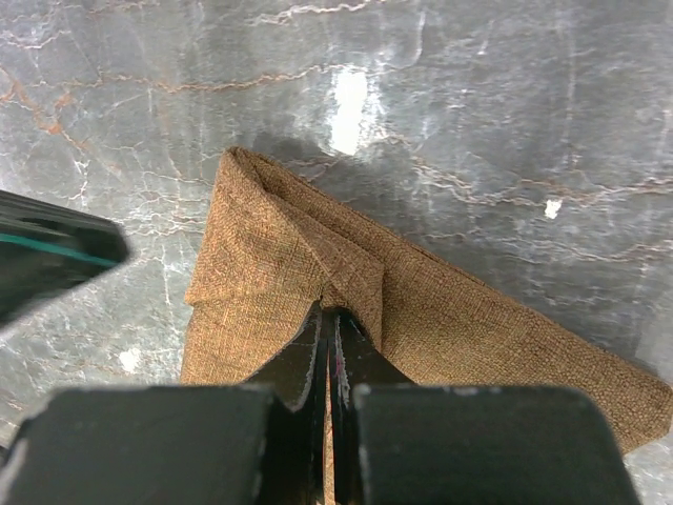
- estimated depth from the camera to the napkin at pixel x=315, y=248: 13.3 centimetres
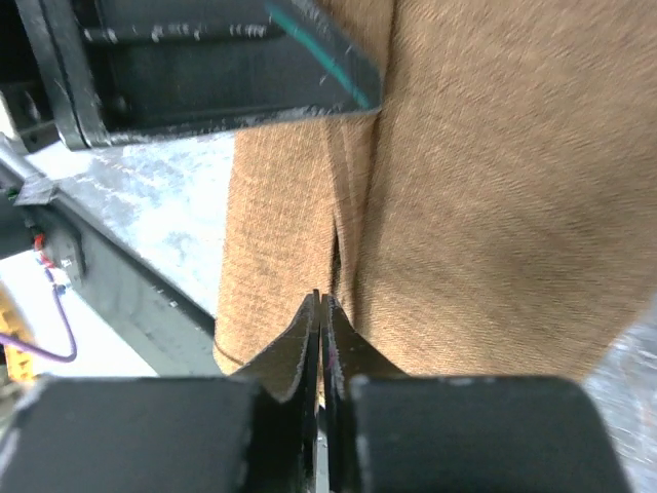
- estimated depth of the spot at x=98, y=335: 45.2 centimetres
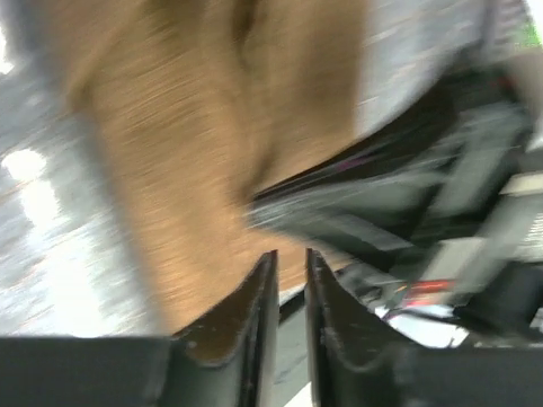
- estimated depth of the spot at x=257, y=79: 20.8 centimetres
